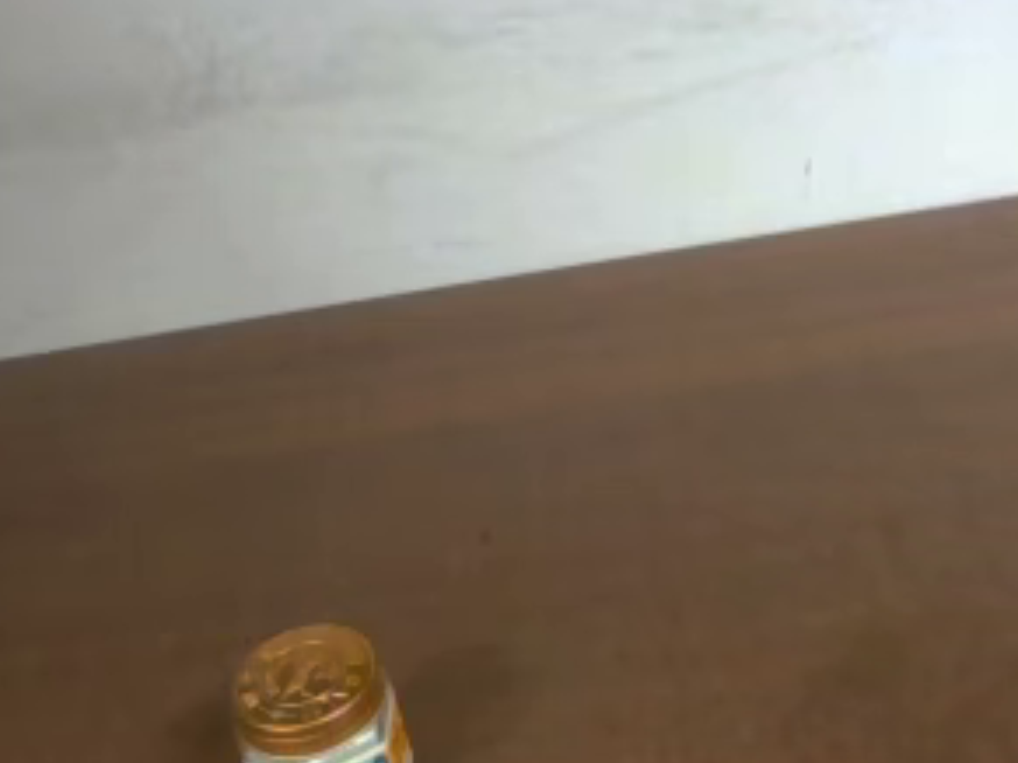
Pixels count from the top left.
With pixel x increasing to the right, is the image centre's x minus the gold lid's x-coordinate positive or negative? positive
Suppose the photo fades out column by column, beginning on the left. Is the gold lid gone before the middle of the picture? yes
